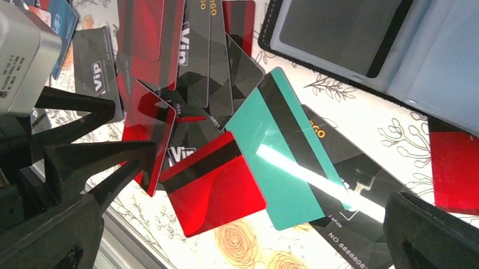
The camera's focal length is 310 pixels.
If I crop a thin strip at a time from the left side, which of the red card at (210, 184) or the blue card at (65, 17) stays in the picture longer?
The red card.

Would a block dropped immediately to the image-left of the red card at (210, 184) crowd the space between the red card at (210, 184) and the blue card at (65, 17)?
Yes.

